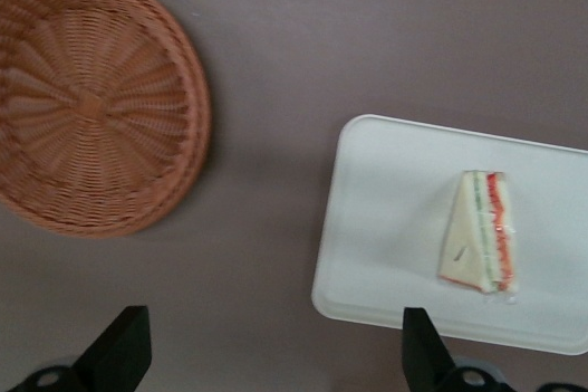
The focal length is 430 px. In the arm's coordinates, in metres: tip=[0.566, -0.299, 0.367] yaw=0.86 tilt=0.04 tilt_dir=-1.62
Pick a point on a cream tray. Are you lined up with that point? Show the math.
Cream tray: at (387, 211)
Going straight down, the gripper lands at: (310, 158)
Error right in the picture ≈ 0.094 m
Error up in the picture ≈ -0.066 m
Picture right, in the arm's axes = (cos(yaw), sin(yaw)) = (cos(0.86), sin(0.86)) = (0.652, 0.758)
Picture up, in the arm's axes = (-sin(yaw), cos(yaw)) = (-0.758, 0.652)
Move = error right × picture right + error up × picture up = 0.094 × (0.652, 0.758) + (-0.066) × (-0.758, 0.652) = (0.111, 0.028) m
Goal = tip + move = (0.566, -0.299) + (0.111, 0.028) = (0.677, -0.271) m
Length of the move = √(0.111² + 0.028²) = 0.114 m
Lined up (within 0.02 m)? 0.114 ≥ 0.02, so no
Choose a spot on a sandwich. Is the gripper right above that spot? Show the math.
Sandwich: at (481, 230)
Going straight down, the gripper lands at: (310, 158)
Error right in the picture ≈ 0.192 m
Error up in the picture ≈ -0.074 m
Picture right, in the arm's axes = (cos(yaw), sin(yaw)) = (cos(0.86), sin(0.86)) = (0.652, 0.758)
Picture up, in the arm's axes = (-sin(yaw), cos(yaw)) = (-0.758, 0.652)
Move = error right × picture right + error up × picture up = 0.192 × (0.652, 0.758) + (-0.074) × (-0.758, 0.652) = (0.181, 0.097) m
Goal = tip + move = (0.566, -0.299) + (0.181, 0.097) = (0.747, -0.202) m
Length of the move = √(0.181² + 0.097²) = 0.205 m
Lined up (within 0.02 m)? 0.205 ≥ 0.02, so no
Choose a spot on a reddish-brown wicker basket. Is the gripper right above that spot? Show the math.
Reddish-brown wicker basket: at (79, 102)
Going straight down, the gripper lands at: (310, 158)
Error right in the picture ≈ -0.268 m
Error up in the picture ≈ 0.071 m
Picture right, in the arm's axes = (cos(yaw), sin(yaw)) = (cos(0.86), sin(0.86)) = (0.652, 0.758)
Picture up, in the arm's axes = (-sin(yaw), cos(yaw)) = (-0.758, 0.652)
Move = error right × picture right + error up × picture up = -0.268 × (0.652, 0.758) + 0.071 × (-0.758, 0.652) = (-0.229, -0.157) m
Goal = tip + move = (0.566, -0.299) + (-0.229, -0.157) = (0.337, -0.456) m
Length of the move = √((-0.229)² + (-0.157)²) = 0.278 m
Lined up (within 0.02 m)? 0.278 ≥ 0.02, so no
